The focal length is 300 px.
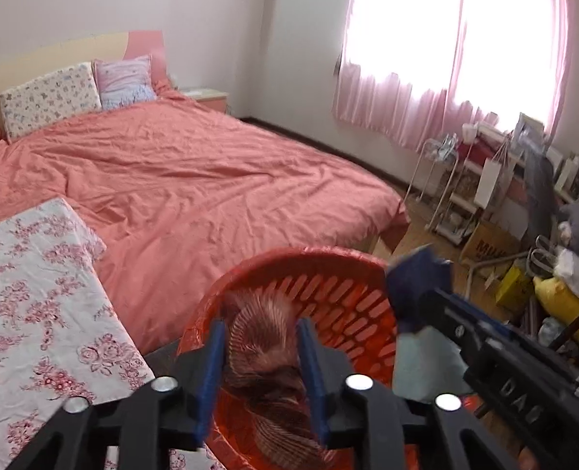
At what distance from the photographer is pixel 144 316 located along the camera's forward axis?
49.4 cm

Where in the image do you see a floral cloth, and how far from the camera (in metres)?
(20, 286), 0.207 metres

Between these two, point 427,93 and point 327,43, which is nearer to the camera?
point 427,93

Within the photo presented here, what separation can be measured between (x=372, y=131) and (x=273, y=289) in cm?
234.9

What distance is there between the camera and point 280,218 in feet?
2.67

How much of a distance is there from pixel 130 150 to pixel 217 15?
1.91 meters

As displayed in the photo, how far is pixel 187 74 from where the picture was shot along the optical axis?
226.4 cm

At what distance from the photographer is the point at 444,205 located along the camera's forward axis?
6.166 ft

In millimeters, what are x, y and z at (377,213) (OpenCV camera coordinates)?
(312, -77, 1031)

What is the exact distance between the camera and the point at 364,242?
1.00 m

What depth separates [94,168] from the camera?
3.175 feet

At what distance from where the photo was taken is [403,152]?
2.27m

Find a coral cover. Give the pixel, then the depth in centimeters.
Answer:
(176, 178), 96.4 centimeters

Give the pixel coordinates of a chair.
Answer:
(540, 193)

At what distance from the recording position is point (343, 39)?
2069 millimetres

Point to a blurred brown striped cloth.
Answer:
(263, 353)

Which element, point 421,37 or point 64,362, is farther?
point 421,37

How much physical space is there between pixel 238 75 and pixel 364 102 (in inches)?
51.65

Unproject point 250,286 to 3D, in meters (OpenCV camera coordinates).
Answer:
(-0.040, 0.053, 0.305)

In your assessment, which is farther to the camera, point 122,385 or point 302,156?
point 302,156

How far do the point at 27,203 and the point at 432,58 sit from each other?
2486 mm

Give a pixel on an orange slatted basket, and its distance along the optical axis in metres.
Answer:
(340, 295), 0.369 metres
